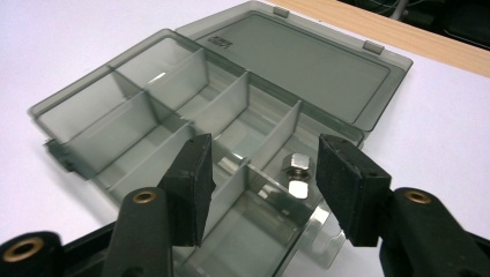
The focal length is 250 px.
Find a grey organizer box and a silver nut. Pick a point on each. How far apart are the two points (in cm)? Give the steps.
Grey organizer box: at (255, 77), depth ≈ 19.5 cm
Silver nut: at (298, 167), depth ≈ 16.9 cm
Offset in the image plane ≈ 7.2 cm
Depth offset = 19.5 - 16.9 = 2.6 cm
Straight-line distance = sqrt(offset in the image plane^2 + depth offset^2) = sqrt(7.2^2 + 2.6^2) = 7.7 cm
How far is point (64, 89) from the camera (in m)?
0.186
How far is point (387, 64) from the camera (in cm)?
25.4
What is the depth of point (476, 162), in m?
0.195
